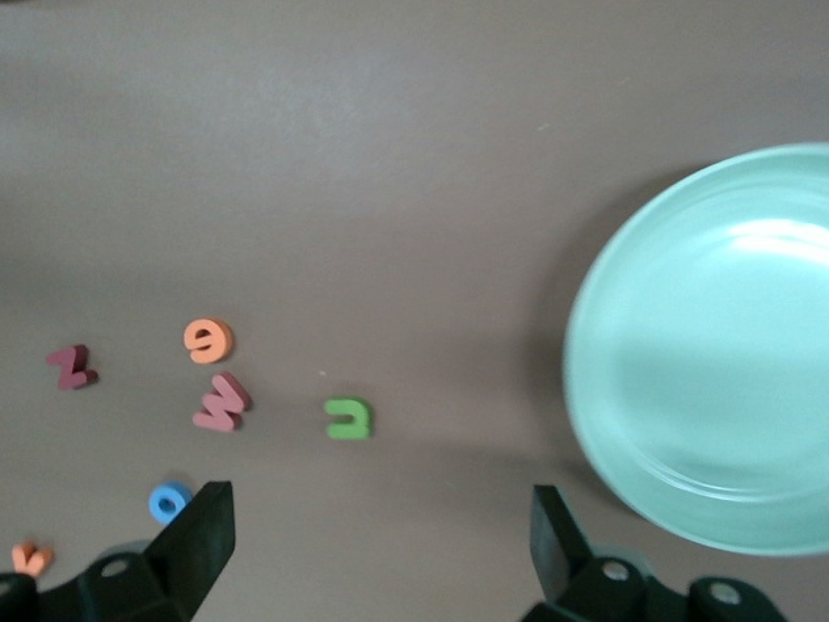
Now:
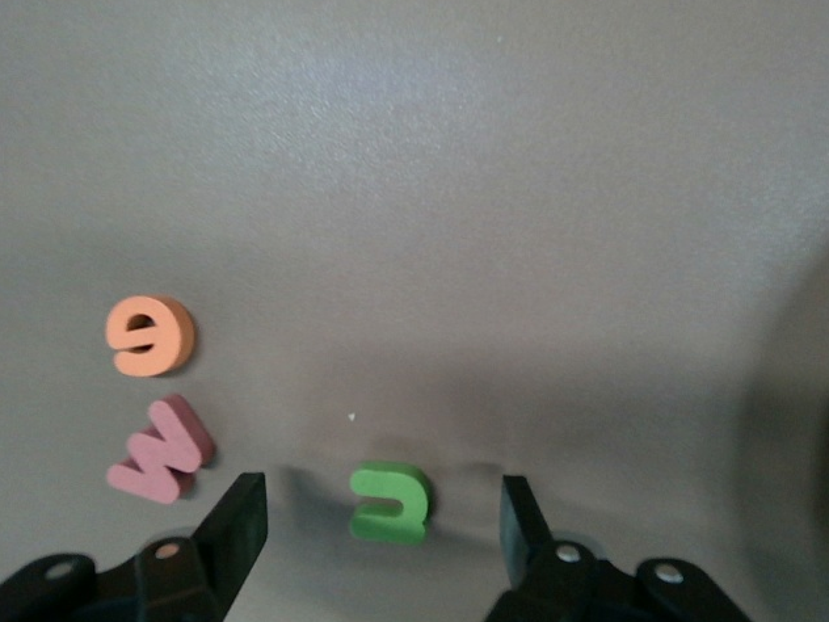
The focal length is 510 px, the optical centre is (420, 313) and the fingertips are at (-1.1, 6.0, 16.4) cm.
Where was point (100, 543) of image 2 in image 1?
[192, 459]
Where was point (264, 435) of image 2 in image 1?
[276, 388]
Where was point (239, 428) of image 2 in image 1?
[262, 386]
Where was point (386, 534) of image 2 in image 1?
[347, 434]
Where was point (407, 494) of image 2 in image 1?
[357, 412]
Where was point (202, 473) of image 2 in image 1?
[244, 413]
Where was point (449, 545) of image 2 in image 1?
[383, 438]
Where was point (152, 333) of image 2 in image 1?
[209, 339]
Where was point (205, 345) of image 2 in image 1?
[239, 343]
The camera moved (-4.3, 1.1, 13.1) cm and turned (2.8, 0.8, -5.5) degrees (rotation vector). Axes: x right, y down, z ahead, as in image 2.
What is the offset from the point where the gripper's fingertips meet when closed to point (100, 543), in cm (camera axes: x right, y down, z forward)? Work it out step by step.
In image 1: (192, 459)
Lens distortion: small
Corrected for the turn = (192, 459) rotated by (-2.8, -0.8, 5.5) degrees = (166, 464)
Disparity in y = 464 - 543 = -79 px
Pixels from centre = 464 - 313 = 151 px
Depth = (focal length * move down - pixels from centre * move ahead) / disparity = (510 * 1.1 - 151 * 13.1) / (-79) = (561 - 1978.1) / (-79) = -1417.1 / (-79) = 17.9 cm
Right of the camera ≈ -11.4 cm
Down from the camera ≈ 8.3 cm
From the fingertips = (right, down, depth) - fingertips = (-11.4, 8.3, 17.9) - (-1.1, 6.0, 16.4) = (-10.3, 2.3, 1.5) cm
Between the fingers? no
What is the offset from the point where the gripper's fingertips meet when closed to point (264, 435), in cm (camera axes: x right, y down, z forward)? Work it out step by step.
In image 1: (276, 388)
Lens distortion: small
Corrected for the turn = (276, 388) rotated by (-2.8, -0.8, 5.5) degrees = (259, 399)
Disparity in y = 399 - 435 = -36 px
Pixels from centre = 399 - 313 = 86 px
Depth = (focal length * move down - pixels from centre * move ahead) / disparity = (510 * 1.1 - 86 * 13.1) / (-36) = (561 - 1126.6) / (-36) = -565.6 / (-36) = 15.7 cm
Right of the camera = (x - centre x) * depth / focal length = (264 - 420) * 15.7 / 510 = -4.8 cm
Down from the camera = (y - centre y) * depth / focal length = (435 - 313) * 15.7 / 510 = 3.8 cm
From the fingertips = (right, down, depth) - fingertips = (-4.8, 3.8, 15.7) - (-1.1, 6.0, 16.4) = (-3.7, -2.2, -0.7) cm
Between the fingers? no
